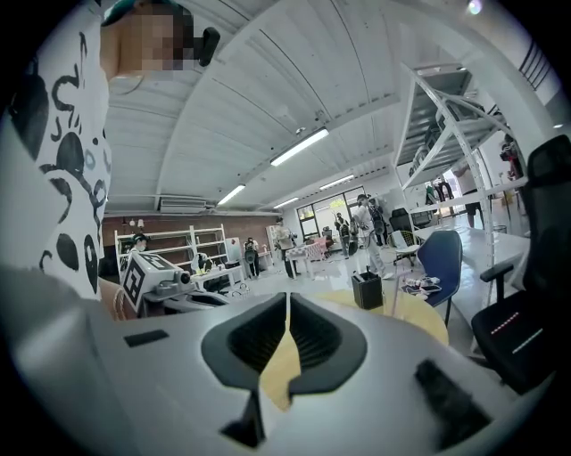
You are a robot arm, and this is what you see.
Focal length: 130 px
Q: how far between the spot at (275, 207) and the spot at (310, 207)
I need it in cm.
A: 134.1 cm
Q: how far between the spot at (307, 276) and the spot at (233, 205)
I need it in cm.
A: 359.9 cm
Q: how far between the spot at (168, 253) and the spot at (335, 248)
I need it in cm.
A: 570.3 cm
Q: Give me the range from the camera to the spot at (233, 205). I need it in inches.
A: Close to 188.6 in.
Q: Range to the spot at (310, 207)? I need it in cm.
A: Somewhere near 485.4 cm.
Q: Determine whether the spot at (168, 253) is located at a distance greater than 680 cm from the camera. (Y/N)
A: N
